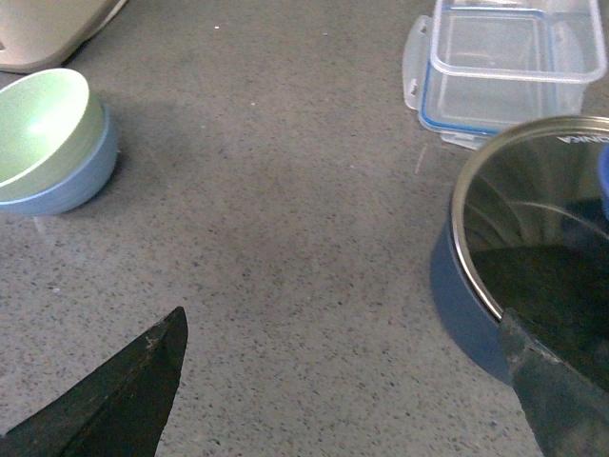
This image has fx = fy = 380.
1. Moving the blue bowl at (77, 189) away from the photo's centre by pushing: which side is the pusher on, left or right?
right
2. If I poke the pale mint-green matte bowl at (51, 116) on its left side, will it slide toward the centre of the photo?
yes
